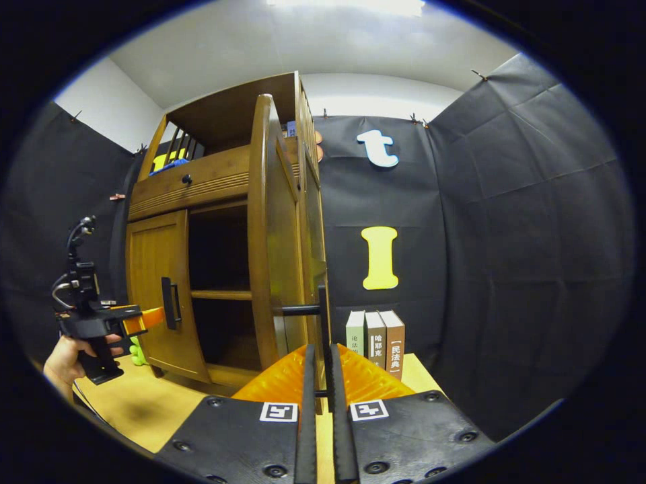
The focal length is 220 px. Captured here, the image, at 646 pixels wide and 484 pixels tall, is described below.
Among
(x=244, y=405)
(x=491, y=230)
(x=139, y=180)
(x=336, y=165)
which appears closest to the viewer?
(x=244, y=405)

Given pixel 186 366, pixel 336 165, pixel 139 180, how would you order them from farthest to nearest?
pixel 336 165
pixel 139 180
pixel 186 366

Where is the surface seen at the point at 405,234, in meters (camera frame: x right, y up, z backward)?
(0.394, 0.040, -0.977)

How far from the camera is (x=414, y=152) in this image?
1.04 m

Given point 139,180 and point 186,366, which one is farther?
point 139,180

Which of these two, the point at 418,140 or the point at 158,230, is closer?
the point at 158,230

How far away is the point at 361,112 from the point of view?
1176 mm

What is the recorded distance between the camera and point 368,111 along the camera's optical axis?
3.858ft

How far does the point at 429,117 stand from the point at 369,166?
2.513 feet

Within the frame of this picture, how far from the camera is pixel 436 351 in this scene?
893 mm

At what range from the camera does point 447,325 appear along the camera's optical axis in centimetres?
87.4

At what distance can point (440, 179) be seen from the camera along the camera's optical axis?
1.00 metres

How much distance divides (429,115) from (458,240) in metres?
1.06

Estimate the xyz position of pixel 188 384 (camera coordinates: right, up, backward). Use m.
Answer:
(-0.454, -0.549, -0.472)

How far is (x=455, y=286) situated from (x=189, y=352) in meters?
1.08

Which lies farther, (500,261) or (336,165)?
(336,165)

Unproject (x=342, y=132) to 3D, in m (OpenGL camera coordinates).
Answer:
(0.114, 0.709, -1.087)

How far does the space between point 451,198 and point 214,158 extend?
1029 millimetres

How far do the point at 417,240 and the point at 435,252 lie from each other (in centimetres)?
11.9

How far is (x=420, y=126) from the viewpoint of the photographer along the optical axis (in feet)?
3.56

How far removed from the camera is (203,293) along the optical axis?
1.402 feet

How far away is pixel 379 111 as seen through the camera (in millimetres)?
1172

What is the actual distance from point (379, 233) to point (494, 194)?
1.855 ft
